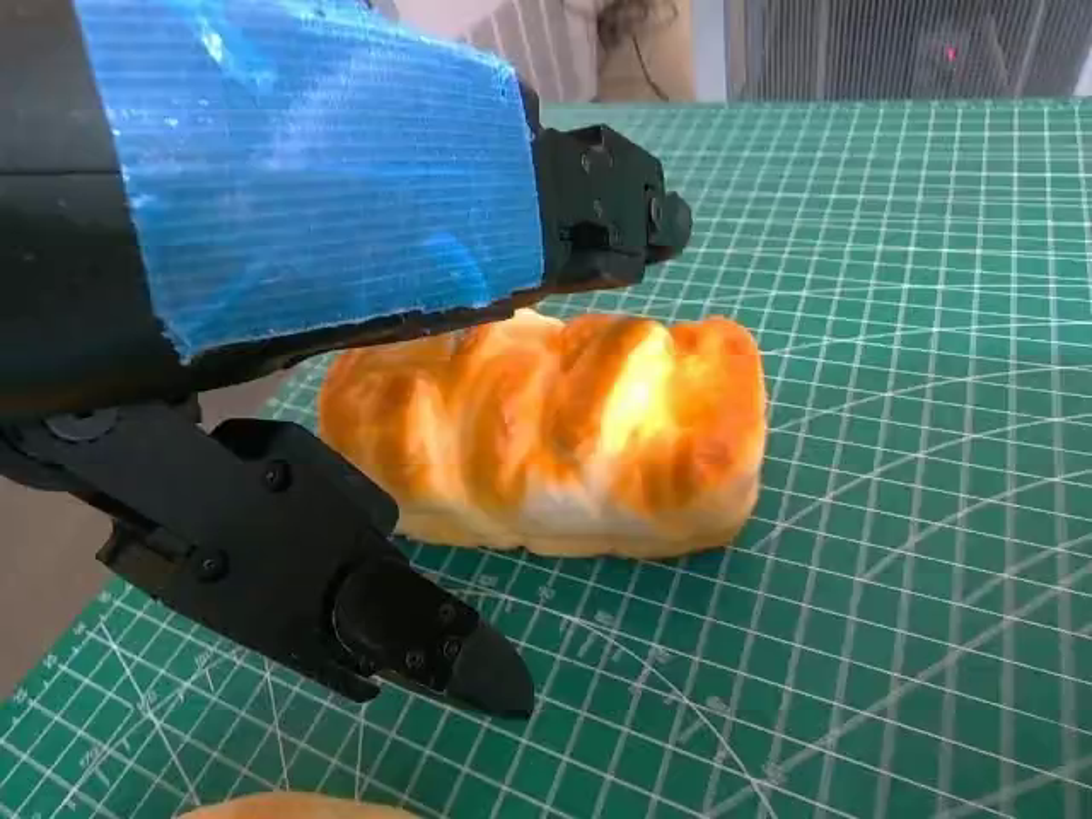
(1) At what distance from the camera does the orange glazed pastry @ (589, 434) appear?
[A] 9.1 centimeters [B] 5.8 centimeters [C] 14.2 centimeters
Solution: C
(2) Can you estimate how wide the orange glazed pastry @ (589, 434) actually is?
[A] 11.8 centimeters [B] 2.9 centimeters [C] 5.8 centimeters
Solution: C
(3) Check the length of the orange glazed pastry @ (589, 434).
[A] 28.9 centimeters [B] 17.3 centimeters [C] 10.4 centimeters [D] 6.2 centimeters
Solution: C
